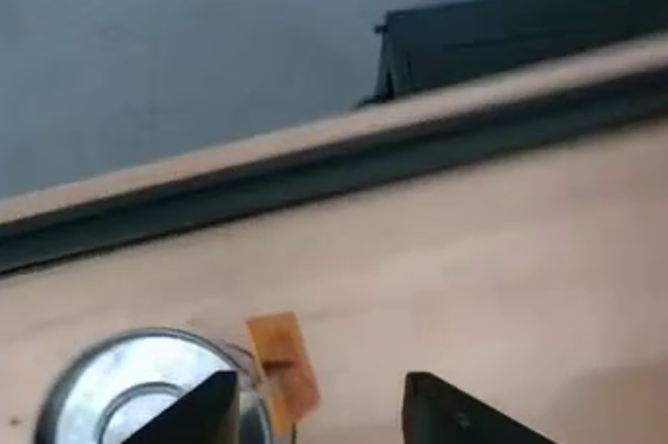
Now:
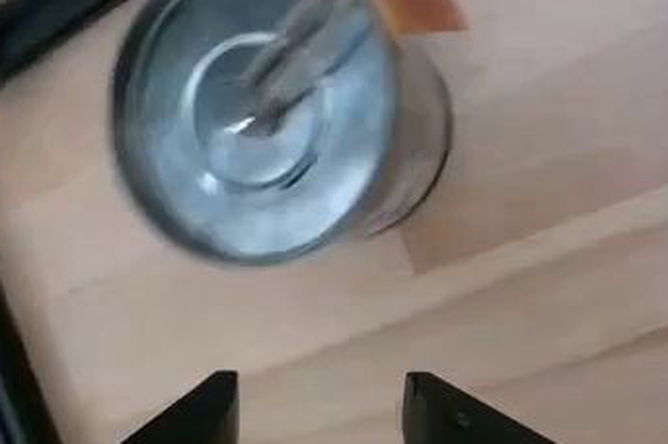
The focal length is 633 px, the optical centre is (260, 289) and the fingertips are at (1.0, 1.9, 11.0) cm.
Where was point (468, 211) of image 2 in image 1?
out of view
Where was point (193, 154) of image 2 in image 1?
[88, 437]
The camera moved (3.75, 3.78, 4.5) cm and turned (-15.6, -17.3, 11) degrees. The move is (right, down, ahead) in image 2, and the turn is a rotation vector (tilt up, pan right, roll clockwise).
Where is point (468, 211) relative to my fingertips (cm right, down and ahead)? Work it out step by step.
Match in image 1: out of view, so can't triangulate
Depth by eye ~ 22.2 cm
Right of the camera = (x - centre x) * depth / focal length = (468 - 260) * 22.2 / 633 = 7.3 cm
Down from the camera = (y - centre y) * depth / focal length = (211 - 289) * 22.2 / 633 = -2.7 cm
From the fingertips = (right, down, depth) - fingertips = (7.3, -2.7, 22.2) - (1.0, 1.9, 11.0) = (6.3, -4.6, 11.2) cm
Between the fingers? no
